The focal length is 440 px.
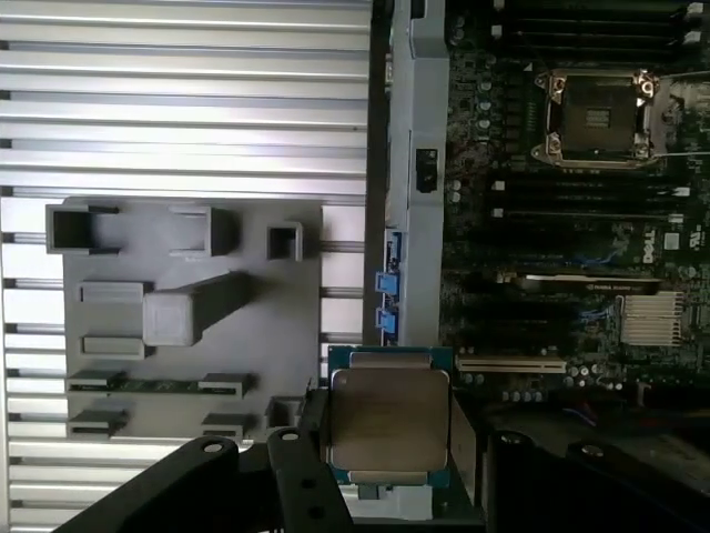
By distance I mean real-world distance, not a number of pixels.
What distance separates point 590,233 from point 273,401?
29.6 cm

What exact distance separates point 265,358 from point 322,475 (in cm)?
29.2

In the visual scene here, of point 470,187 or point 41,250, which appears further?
point 41,250

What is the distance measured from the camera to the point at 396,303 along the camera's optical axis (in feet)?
0.765

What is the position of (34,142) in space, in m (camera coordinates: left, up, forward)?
(0.273, 0.110, 0.369)

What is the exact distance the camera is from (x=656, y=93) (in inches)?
13.41

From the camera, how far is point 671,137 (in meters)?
0.348

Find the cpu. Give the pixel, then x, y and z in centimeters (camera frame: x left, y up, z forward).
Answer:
(388, 420), at (-1.2, -5.3, 15.7)

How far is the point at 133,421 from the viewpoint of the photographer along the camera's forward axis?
38.1 cm

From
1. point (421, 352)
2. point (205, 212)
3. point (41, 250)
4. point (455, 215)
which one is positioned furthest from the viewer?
point (41, 250)

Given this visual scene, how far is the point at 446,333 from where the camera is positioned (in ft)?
1.177

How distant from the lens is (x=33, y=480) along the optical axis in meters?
0.394

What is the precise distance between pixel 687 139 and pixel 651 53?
0.073m

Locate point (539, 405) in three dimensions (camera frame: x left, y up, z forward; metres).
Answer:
(-0.151, -0.110, 0.358)

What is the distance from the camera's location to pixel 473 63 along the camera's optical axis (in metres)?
0.341

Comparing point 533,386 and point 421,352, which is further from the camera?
point 533,386

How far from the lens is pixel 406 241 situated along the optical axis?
20.4 cm

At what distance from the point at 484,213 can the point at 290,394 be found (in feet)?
0.731
